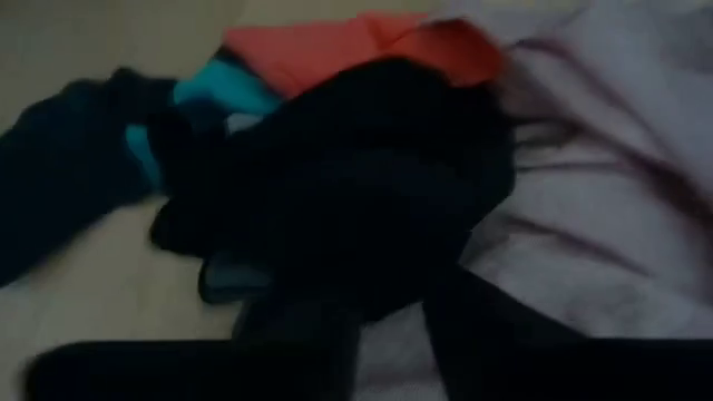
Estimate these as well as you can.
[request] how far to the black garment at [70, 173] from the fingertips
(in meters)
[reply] About 0.165 meters
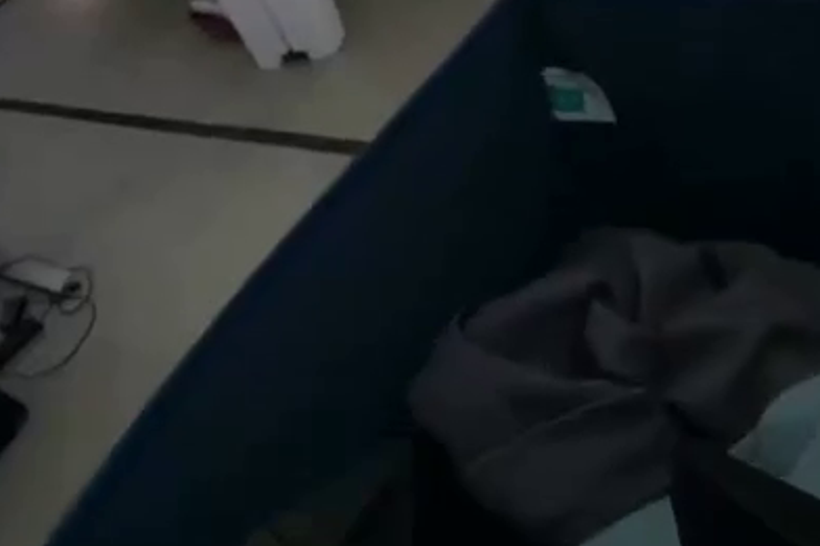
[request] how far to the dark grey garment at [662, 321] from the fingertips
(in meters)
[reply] About 0.218 meters
